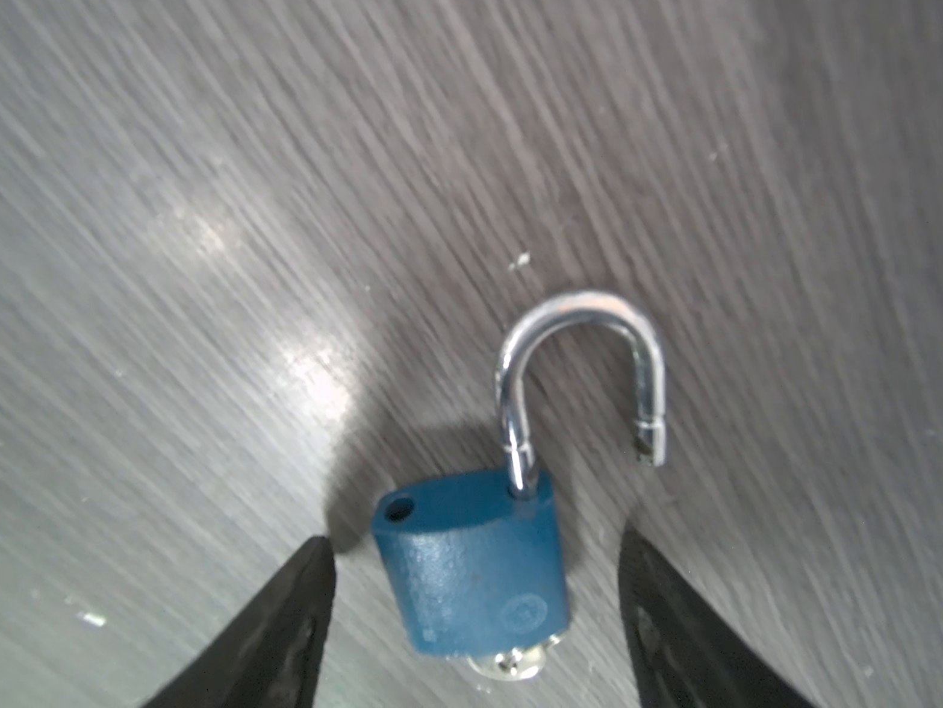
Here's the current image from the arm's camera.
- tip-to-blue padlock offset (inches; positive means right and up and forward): (0.0, 0.8, -0.3)
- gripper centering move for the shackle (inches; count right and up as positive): (0.8, 2.3)
